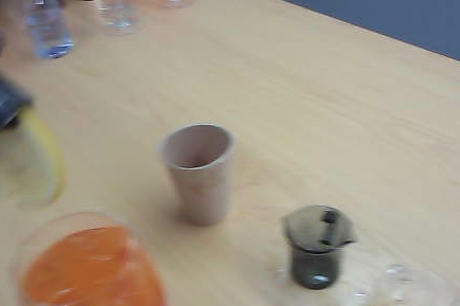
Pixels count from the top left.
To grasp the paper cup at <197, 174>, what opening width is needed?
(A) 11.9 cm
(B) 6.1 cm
(B) 6.1 cm
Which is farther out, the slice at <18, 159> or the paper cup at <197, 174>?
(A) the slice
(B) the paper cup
(B) the paper cup
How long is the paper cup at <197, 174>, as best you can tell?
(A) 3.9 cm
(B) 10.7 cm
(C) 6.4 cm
(B) 10.7 cm
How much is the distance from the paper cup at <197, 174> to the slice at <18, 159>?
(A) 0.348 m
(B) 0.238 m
(B) 0.238 m
